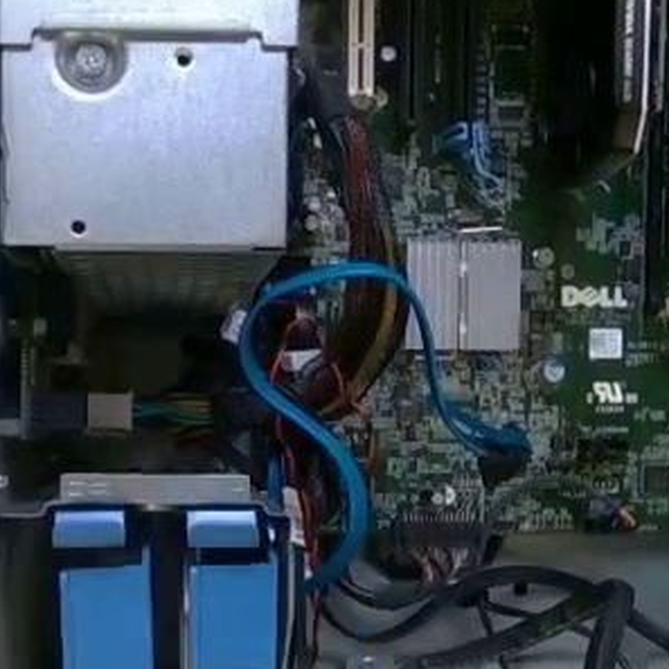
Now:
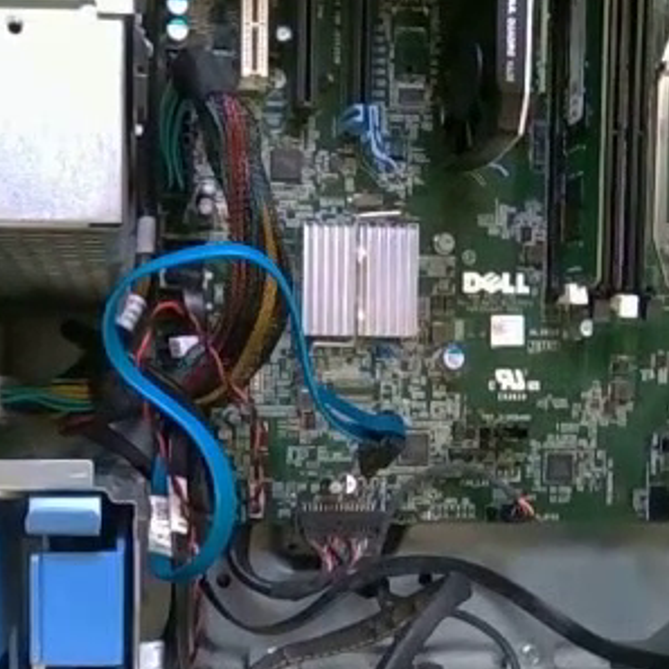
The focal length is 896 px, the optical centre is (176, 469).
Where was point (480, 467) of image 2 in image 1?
[578, 478]
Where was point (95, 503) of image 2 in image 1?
[252, 516]
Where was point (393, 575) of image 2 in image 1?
[492, 585]
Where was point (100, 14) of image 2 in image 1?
[264, 47]
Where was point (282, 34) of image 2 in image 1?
[387, 54]
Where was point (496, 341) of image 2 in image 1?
[595, 354]
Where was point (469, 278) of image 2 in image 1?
[568, 292]
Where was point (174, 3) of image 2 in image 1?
hidden
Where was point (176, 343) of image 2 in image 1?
[288, 357]
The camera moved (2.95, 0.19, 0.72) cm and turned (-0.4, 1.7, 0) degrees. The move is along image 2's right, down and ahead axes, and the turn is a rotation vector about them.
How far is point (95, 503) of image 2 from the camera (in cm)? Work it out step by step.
Match in image 1: (252, 516)
Lens distortion: small
With the camera's turn undone = (252, 516) rotated by (0.4, -1.7, 0) degrees = (225, 510)
Disparity in x = 225 - 95 = 130 px
Pixels from centre = 225 - 176 = 49 px
Depth = (focal length * move right - pixels from centre * move ahead) / disparity = (896 * 2.95 - 49 * 0.72) / 130 = (2643.2 - 35.28) / 130 = 2607.92 / 130 = 20.1 cm
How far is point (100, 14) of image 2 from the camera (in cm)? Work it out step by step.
Match in image 1: (264, 47)
Lens distortion: small
With the camera's turn undone = (264, 47) rotated by (0.4, -1.7, 0) degrees = (237, 40)
Disparity in x = 237 - 100 = 137 px
Pixels from centre = 237 - 176 = 61 px
Depth = (focal length * move right - pixels from centre * move ahead) / disparity = (896 * 2.95 - 61 * 0.72) / 137 = (2643.2 - 43.92) / 137 = 2599.28 / 137 = 19.0 cm
